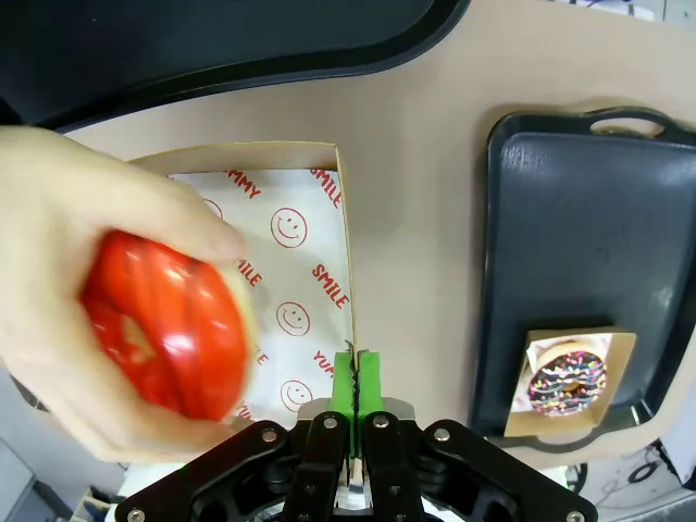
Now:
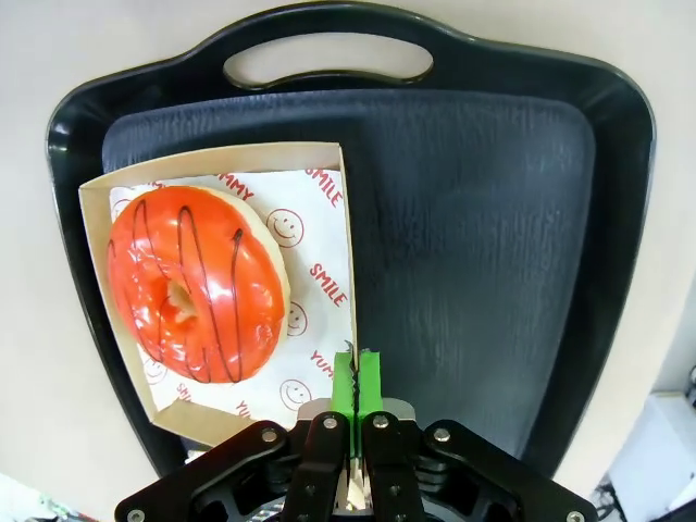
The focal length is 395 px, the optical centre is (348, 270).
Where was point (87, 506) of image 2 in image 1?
hidden
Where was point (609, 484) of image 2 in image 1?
[657, 440]
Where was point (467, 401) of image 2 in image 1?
[653, 296]
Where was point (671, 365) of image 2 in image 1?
out of view
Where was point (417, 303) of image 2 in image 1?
[642, 240]
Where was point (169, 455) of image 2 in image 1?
[481, 364]
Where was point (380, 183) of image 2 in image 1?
[636, 181]
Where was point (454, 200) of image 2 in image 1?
[660, 190]
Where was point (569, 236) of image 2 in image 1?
out of view
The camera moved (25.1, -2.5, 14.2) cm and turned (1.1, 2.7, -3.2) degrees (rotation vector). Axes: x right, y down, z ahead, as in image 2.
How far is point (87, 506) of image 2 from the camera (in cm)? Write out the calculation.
Same point in image 1: hidden, so can't triangulate
Depth by eye ~ 37.4 cm
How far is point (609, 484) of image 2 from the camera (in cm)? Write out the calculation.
Same point in image 1: (657, 440)
Lens distortion: too large to triangulate
Depth by eye ~ 148.0 cm
